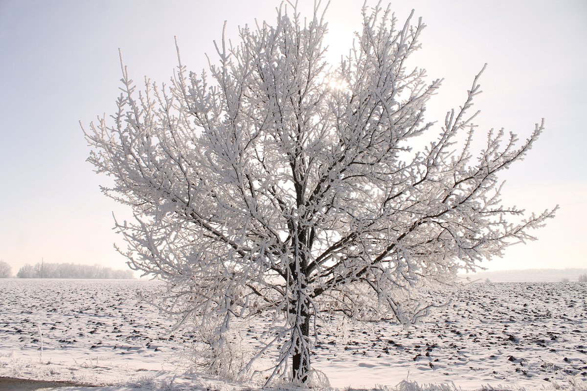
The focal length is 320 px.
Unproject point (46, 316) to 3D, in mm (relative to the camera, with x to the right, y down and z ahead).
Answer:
(-11791, 5785, 15469)

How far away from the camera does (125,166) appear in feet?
17.0

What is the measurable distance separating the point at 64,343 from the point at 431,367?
11.6 metres

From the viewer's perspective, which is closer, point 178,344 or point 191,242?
point 191,242

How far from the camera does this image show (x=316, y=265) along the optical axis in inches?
215

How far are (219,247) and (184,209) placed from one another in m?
1.30

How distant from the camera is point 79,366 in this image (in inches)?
308

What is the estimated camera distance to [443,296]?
832 inches

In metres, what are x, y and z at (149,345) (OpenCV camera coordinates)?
(-4.91, 5.10, 11.02)

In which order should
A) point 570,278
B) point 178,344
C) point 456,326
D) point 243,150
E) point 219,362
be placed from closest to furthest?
point 243,150 < point 219,362 < point 178,344 < point 456,326 < point 570,278

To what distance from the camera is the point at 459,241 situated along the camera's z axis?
505cm

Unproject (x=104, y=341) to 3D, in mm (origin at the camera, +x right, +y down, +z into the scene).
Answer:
(-6694, 5183, 11492)

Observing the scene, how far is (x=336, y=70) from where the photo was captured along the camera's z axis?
6711 millimetres

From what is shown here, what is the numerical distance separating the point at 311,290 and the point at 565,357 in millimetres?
8487

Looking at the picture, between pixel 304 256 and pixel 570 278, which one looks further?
pixel 570 278

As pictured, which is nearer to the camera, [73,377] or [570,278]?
[73,377]

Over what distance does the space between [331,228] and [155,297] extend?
3508 millimetres

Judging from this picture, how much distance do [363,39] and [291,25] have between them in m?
1.43

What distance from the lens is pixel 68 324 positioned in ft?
45.8

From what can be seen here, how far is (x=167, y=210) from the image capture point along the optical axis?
201 inches

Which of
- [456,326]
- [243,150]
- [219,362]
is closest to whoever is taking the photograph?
[243,150]

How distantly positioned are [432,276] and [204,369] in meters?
5.59

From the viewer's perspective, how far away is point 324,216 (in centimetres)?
571
